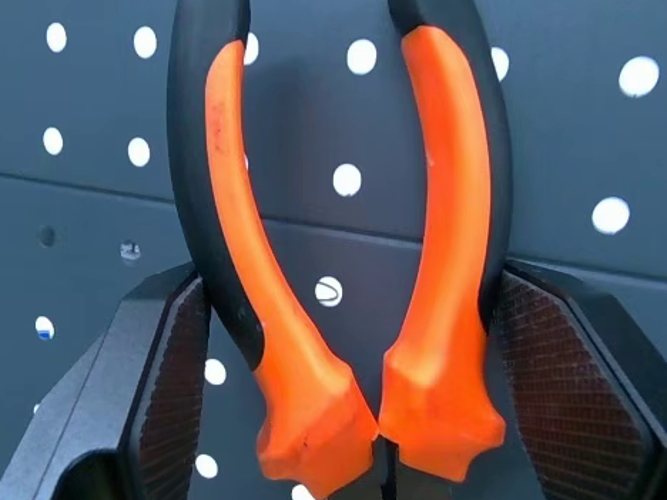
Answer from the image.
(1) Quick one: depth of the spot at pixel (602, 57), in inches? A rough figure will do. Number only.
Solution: 4
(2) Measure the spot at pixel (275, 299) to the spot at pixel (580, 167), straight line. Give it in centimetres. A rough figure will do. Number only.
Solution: 6
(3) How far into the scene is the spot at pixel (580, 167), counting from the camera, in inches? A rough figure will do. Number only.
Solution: 4
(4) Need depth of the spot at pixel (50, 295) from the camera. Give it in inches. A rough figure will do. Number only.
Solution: 6
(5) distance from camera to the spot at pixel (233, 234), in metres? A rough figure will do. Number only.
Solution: 0.09
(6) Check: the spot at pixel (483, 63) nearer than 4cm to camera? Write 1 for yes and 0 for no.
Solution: 0
